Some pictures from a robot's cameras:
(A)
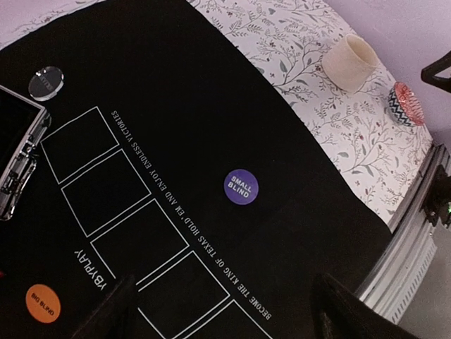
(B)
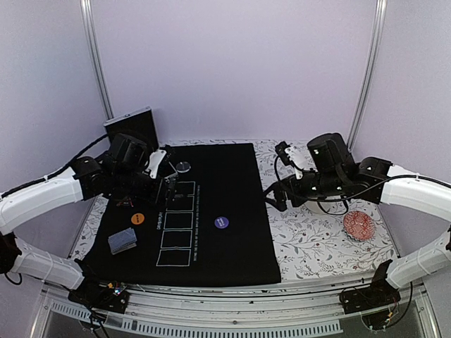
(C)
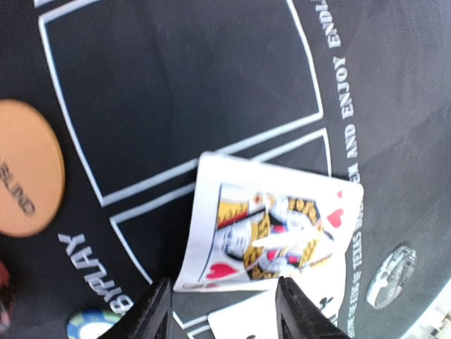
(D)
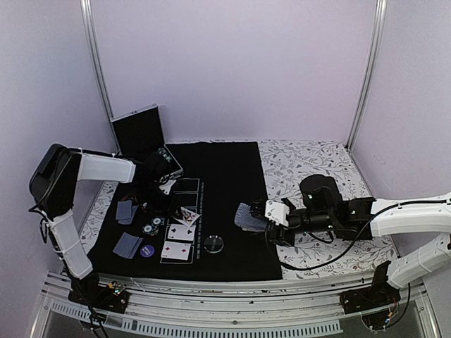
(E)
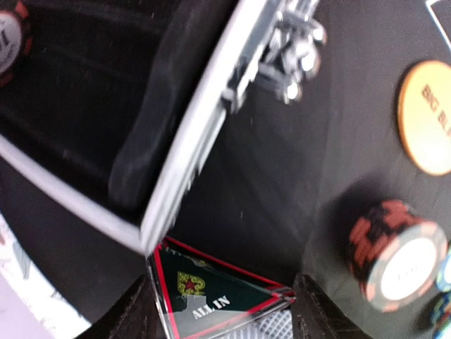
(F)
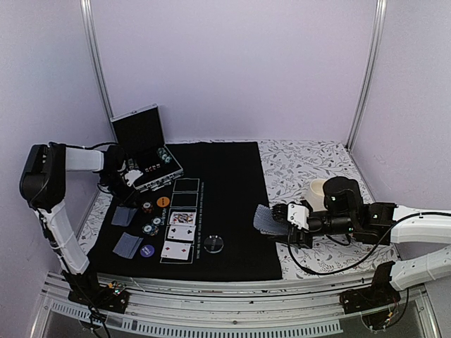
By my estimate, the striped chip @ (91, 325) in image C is 8.4 cm from the camera.
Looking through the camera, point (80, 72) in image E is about 7.4 cm away.
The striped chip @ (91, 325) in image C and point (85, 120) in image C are 9.2 cm apart.
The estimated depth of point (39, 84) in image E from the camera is 7.4 cm.
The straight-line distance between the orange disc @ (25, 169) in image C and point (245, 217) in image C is 8.4 cm.
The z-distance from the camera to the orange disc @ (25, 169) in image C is 6.4 cm.
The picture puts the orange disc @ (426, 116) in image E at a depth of 7.3 cm.
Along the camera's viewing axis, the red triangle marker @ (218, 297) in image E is 7.7 cm out.
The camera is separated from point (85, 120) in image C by 7.0 cm.
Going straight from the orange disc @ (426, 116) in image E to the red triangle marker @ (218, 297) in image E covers 10.8 cm.
